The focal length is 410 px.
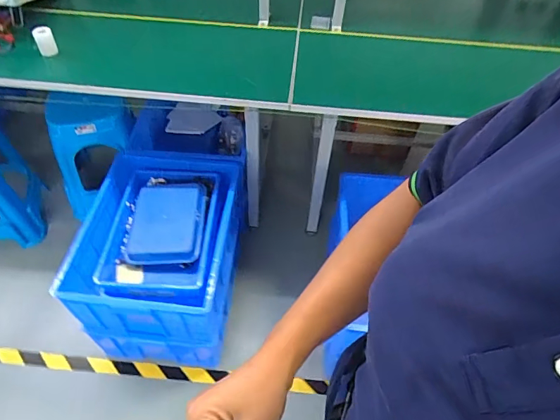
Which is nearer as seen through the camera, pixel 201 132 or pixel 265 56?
pixel 265 56

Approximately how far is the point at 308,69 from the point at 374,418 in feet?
3.924

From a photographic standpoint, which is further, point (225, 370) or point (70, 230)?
point (70, 230)

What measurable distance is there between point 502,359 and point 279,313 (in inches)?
55.87

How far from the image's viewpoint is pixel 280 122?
5.571ft

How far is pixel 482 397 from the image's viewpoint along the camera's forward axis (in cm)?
18.7

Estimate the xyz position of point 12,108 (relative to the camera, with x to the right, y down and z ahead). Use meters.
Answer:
(-1.164, -0.442, 1.740)

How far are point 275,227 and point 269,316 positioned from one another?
0.361 metres

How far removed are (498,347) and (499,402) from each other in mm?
24

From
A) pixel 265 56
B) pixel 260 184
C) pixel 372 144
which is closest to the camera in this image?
pixel 265 56

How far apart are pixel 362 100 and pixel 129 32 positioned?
0.800 metres

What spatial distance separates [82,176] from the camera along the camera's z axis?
2.096 m

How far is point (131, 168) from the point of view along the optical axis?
1.276 m

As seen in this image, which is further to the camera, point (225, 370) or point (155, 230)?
point (225, 370)

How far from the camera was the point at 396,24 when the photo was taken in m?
1.519

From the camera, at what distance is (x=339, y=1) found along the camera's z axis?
4.592 ft

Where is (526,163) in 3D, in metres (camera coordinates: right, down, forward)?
(0.146, -0.028, 0.244)

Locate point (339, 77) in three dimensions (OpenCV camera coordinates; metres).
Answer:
(0.190, -0.426, 1.312)

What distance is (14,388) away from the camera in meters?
1.272

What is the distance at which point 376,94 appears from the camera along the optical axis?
1370 mm

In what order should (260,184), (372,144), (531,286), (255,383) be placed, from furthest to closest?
(372,144) → (260,184) → (255,383) → (531,286)

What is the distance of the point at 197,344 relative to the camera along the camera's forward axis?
119.0 cm

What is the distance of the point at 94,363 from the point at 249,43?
1169 mm
